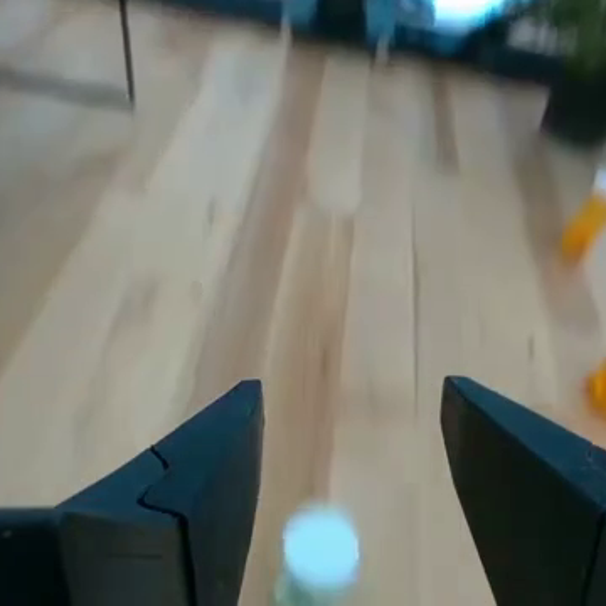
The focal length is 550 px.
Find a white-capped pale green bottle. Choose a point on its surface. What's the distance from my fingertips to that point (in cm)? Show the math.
Where the fingertips would meet: pixel (352, 403), depth ≈ 11.0 cm
White-capped pale green bottle: pixel (318, 547), depth ≈ 18.6 cm
Forward = object depth − fingertip depth = 18.6 − 11.0 = 7.6 cm
Right of the fingertips ≈ -0.4 cm
Down from the fingertips ≈ 6.3 cm
Distance = √(forward² + right² + down²) = √(7.6² + (-0.4)² + 6.3²) = 9.9 cm
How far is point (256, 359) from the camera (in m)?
0.309
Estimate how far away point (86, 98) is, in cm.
45.7
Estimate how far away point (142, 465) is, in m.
0.070
